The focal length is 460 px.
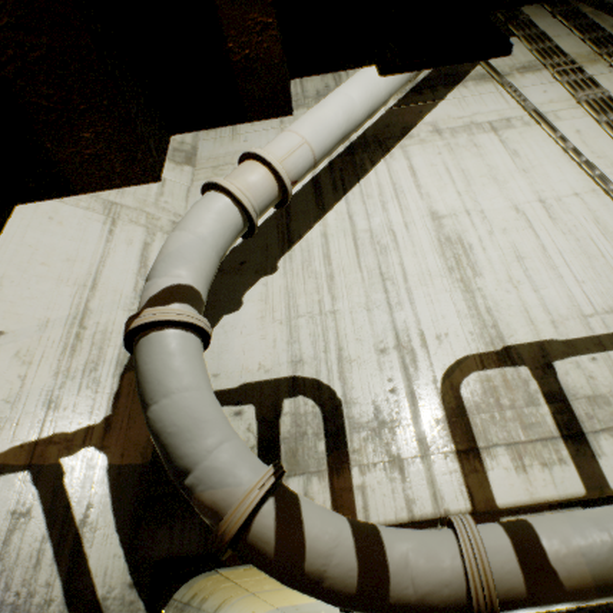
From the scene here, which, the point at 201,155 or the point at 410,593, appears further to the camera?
the point at 201,155

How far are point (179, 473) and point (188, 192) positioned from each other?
445 cm

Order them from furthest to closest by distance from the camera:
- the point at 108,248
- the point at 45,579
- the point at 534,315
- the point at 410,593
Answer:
1. the point at 108,248
2. the point at 534,315
3. the point at 45,579
4. the point at 410,593

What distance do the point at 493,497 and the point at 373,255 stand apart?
9.12 feet

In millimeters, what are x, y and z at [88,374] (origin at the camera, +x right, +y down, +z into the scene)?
(-1958, 611, 4252)

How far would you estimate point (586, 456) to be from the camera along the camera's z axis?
3.41 metres

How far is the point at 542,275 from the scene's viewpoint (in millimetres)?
4589

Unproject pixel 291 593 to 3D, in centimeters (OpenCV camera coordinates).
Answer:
(-14, 288, 461)

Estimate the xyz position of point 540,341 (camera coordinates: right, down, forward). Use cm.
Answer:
(217, 32, 411)

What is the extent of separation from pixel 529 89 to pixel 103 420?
24.1 feet

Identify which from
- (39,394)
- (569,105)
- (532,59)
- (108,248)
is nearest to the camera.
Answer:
(39,394)

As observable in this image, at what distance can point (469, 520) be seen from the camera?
278 centimetres

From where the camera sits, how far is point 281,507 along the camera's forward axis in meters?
2.85

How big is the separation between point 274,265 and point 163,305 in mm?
1962

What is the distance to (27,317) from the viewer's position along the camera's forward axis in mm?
4349

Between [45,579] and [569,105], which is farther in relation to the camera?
[569,105]

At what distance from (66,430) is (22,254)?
1947mm

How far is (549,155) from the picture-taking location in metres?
5.81

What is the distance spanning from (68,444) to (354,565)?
2.52 m

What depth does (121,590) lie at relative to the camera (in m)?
3.36

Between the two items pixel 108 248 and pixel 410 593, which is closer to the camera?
pixel 410 593

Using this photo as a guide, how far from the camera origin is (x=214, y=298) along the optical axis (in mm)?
5126

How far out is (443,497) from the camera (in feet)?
11.2
